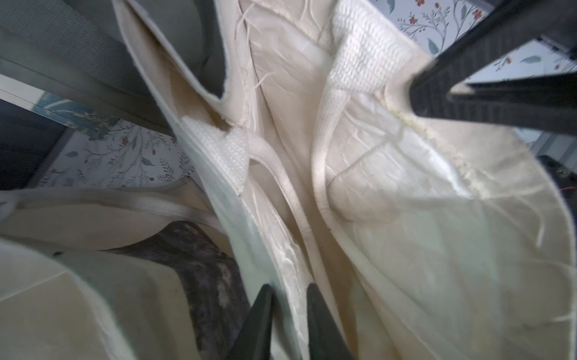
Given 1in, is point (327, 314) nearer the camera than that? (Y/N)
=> N
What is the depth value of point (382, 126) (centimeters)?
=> 11.5
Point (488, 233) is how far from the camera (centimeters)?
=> 10.7
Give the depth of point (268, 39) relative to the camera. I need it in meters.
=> 0.126
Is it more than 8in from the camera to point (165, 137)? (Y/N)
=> Y
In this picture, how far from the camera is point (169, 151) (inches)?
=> 15.7
